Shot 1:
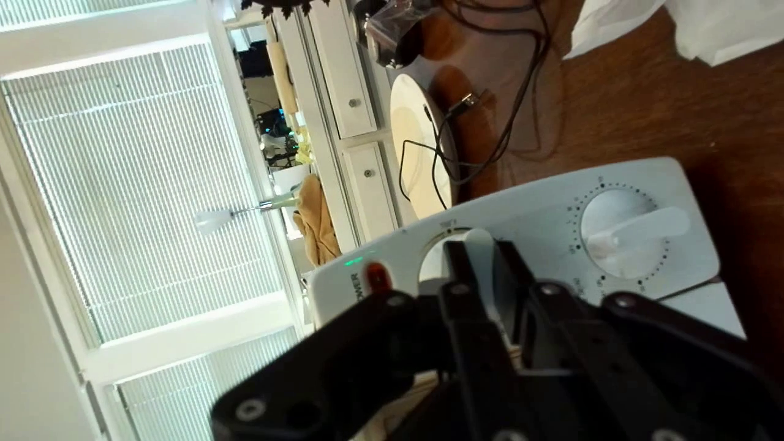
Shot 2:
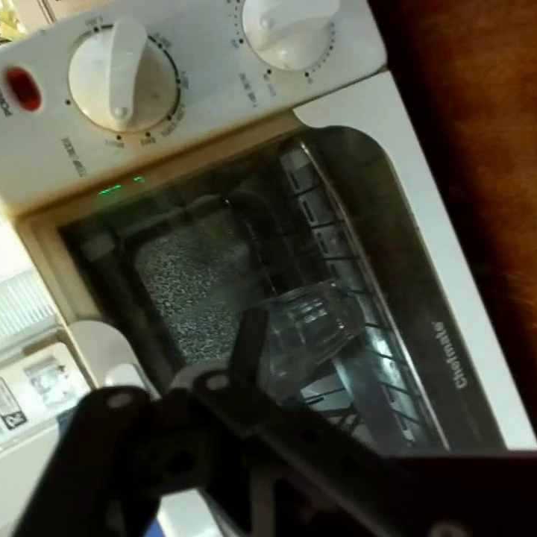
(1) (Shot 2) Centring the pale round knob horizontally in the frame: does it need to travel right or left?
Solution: Right
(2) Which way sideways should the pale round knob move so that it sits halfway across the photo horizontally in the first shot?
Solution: Left
